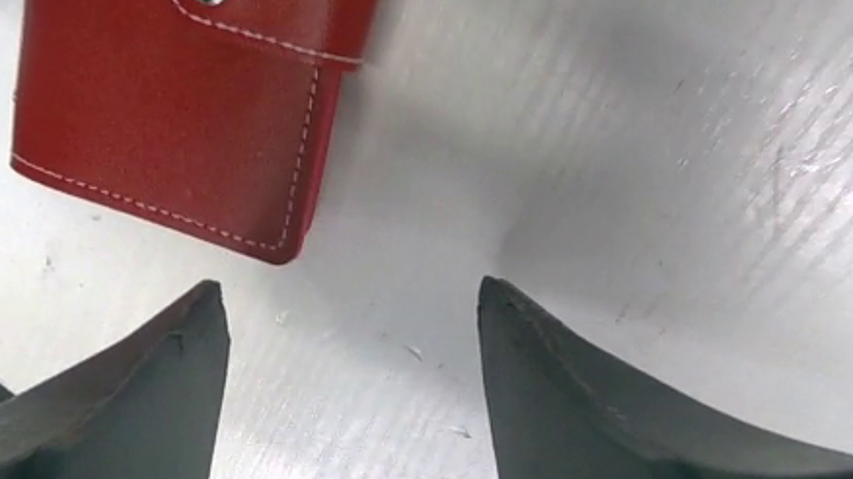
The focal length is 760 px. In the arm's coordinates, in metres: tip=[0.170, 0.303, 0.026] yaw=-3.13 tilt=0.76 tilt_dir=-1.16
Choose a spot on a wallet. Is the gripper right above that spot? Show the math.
Wallet: pixel (187, 65)
Where the gripper would land: (383, 273)
Error right in the image: about -0.034 m
Error up in the image: about 0.045 m
Image right, in the arm's axes = (cos(yaw), sin(yaw)) = (cos(-3.13), sin(-3.13)) = (-1.000, -0.012)
Image up, in the arm's axes = (-sin(yaw), cos(yaw)) = (0.012, -1.000)
Move = error right * image right + error up * image up = -0.034 * (-1.000, -0.012) + 0.045 * (0.012, -1.000) = (0.035, -0.045) m
New position = tip + move = (0.170, 0.303) + (0.035, -0.045) = (0.205, 0.258) m
Distance to move = sqrt(0.035^2 + (-0.045)^2) = 0.057 m
Lined up (within 0.02 m)? 0.057 >= 0.02, so no
